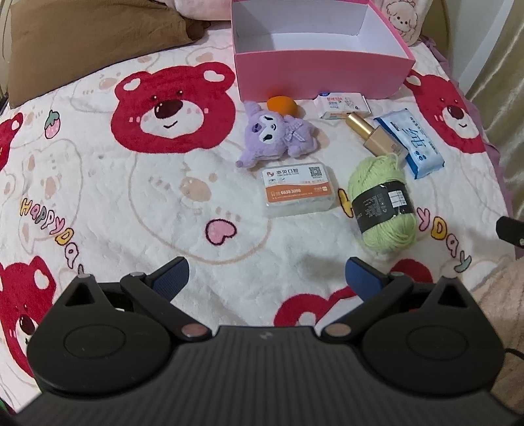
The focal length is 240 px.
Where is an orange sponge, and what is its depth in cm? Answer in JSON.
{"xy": [281, 106], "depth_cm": 34.5}
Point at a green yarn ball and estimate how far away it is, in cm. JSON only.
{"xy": [383, 203], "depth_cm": 25.4}
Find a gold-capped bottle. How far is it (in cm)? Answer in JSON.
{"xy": [373, 136], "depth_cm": 33.6}
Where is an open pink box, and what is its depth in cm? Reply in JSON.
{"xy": [321, 74], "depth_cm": 32.2}
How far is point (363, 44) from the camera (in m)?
0.421
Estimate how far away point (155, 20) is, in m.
0.354
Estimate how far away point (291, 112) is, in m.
0.347
